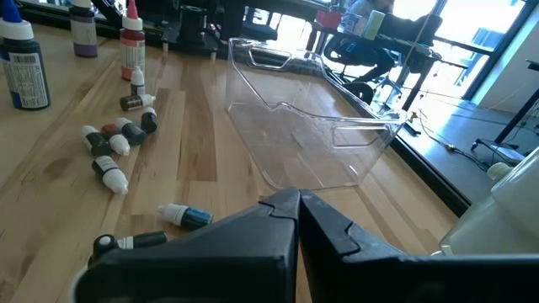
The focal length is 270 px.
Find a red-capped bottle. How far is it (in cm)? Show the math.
Location: (131, 33)
Edge pixels: (120, 39), (144, 39)
Apparent span = 144 - 120 = 24 px
Physical span ≈ 3.5 cm
Distance from the camera = focal length × physical span / apparent span = 270 × 3.5 / 24 = 39.4 cm
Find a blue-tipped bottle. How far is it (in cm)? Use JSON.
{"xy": [19, 46], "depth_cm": 28.4}
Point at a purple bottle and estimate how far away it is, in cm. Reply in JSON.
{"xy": [81, 15], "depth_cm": 44.0}
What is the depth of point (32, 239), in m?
0.198
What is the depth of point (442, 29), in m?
3.687
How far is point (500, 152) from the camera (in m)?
2.572
